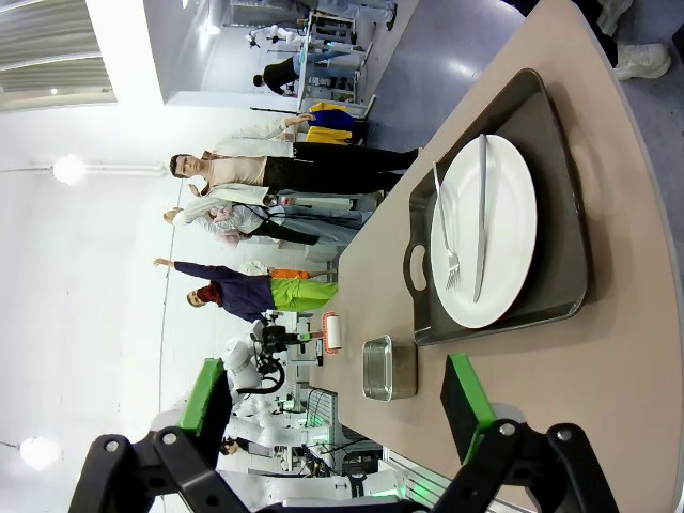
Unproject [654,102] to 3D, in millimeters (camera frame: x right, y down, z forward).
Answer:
(1016, -526, 885)

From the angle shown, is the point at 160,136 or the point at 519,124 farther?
the point at 160,136

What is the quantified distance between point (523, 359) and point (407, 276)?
34.7 centimetres

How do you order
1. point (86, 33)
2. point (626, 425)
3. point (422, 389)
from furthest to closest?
1. point (86, 33)
2. point (422, 389)
3. point (626, 425)

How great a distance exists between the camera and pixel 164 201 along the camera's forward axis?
213.12 inches

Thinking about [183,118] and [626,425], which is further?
[183,118]

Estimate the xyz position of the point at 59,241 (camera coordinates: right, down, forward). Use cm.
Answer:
(-425.7, -33.6, 471.5)

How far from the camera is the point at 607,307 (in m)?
0.296

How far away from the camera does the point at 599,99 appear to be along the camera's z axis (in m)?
0.303

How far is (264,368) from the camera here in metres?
1.286

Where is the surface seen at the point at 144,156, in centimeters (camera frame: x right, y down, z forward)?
(-273.1, -147.1, 472.5)

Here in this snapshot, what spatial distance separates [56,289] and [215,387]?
6.151 m

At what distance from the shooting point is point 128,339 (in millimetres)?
4953

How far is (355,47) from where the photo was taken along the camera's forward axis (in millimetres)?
3974

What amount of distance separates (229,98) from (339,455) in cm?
395.8

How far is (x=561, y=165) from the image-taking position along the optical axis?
1.193ft

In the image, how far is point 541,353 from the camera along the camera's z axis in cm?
38.1

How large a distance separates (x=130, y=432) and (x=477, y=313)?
19.137 ft

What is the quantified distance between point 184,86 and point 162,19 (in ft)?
4.020

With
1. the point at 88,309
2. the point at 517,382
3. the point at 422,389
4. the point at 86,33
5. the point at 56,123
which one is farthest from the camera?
the point at 88,309

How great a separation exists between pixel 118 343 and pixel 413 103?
495.8 cm

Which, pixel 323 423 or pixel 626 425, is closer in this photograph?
pixel 626 425

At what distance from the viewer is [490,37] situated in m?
1.736
